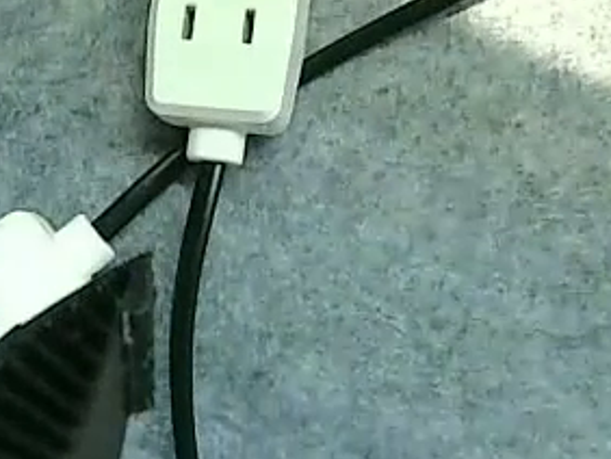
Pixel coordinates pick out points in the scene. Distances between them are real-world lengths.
Operator: Kindly provide the distance between point (x=306, y=100) and point (x=310, y=449). Tell me briefly.
Robot: Going straight from point (x=306, y=100) to point (x=310, y=449) covers 7.2 cm.
Operator: Give the depth of point (x=202, y=122) relative to the camera. Answer in a sentence.
Robot: Relative to the camera, point (x=202, y=122) sits at a depth of 18.8 cm.
Operator: What distance is point (x=547, y=273) from the camera at? Tell me briefly.
Robot: Point (x=547, y=273) has a depth from the camera of 20.8 cm.
Operator: What is the distance between the camera and point (x=113, y=74)? Tell me briefly.
Robot: The depth of point (x=113, y=74) is 20.7 cm.
